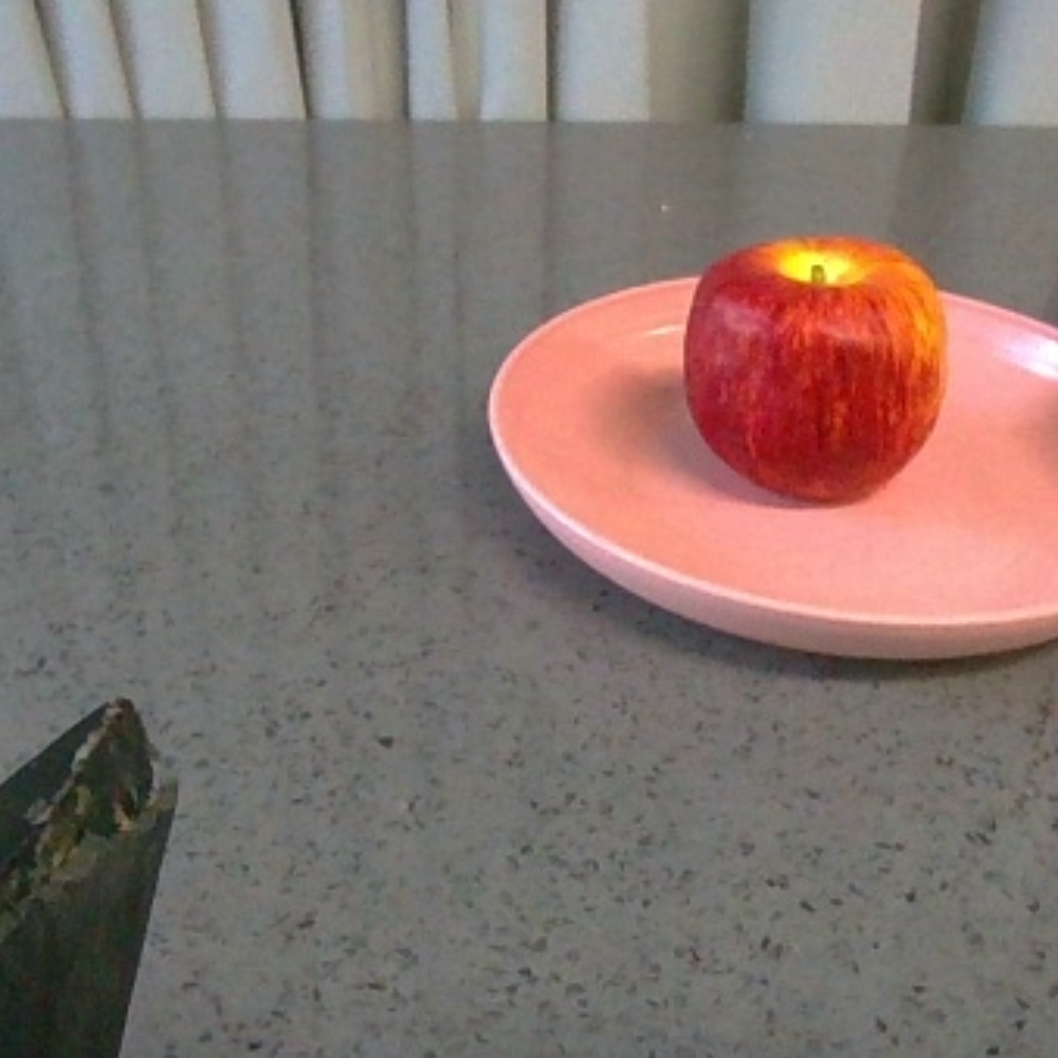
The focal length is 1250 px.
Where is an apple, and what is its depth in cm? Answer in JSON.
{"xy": [809, 335], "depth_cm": 31.0}
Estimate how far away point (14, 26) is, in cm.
67.7
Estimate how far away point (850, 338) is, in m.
0.309
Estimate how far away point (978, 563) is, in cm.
32.4
